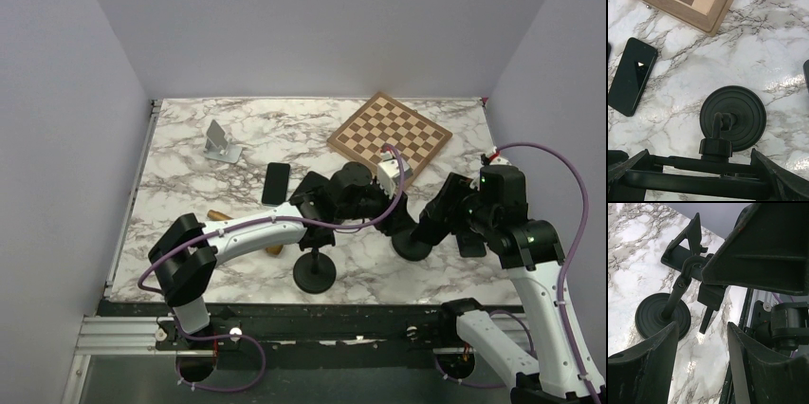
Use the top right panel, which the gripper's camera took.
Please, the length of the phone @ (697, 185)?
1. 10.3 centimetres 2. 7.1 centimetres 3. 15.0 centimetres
2
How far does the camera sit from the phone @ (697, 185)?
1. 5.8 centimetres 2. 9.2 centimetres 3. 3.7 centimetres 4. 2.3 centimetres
2
